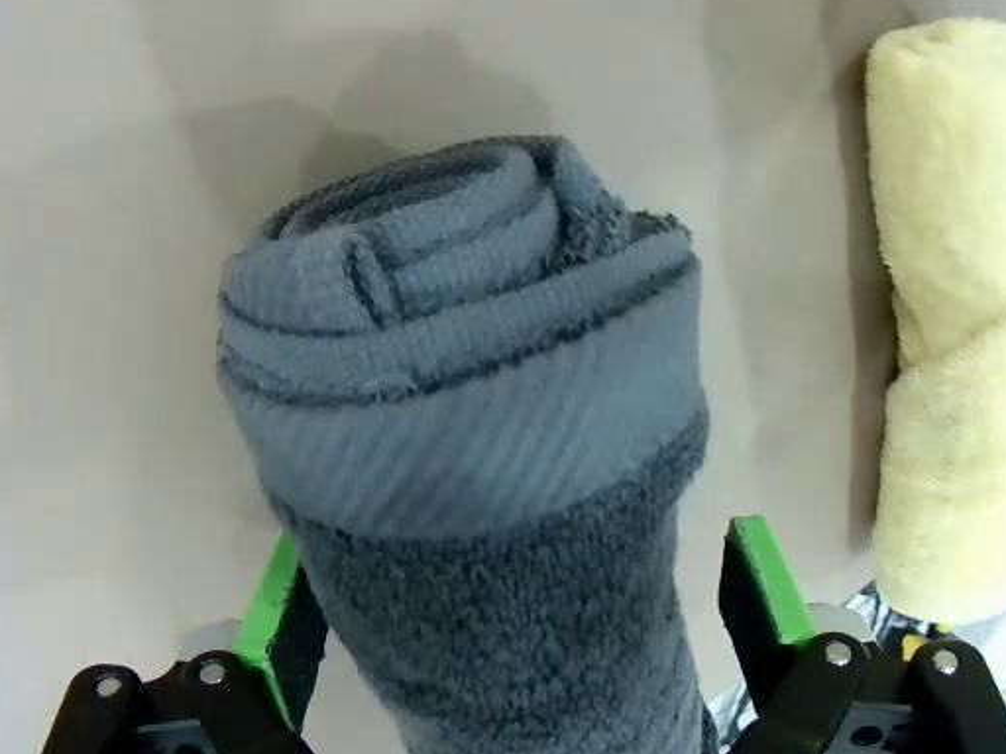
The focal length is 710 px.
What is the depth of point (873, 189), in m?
0.203
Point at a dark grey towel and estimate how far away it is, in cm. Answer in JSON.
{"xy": [478, 452], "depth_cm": 9.0}
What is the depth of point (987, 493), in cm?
20.0
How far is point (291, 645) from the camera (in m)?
0.110
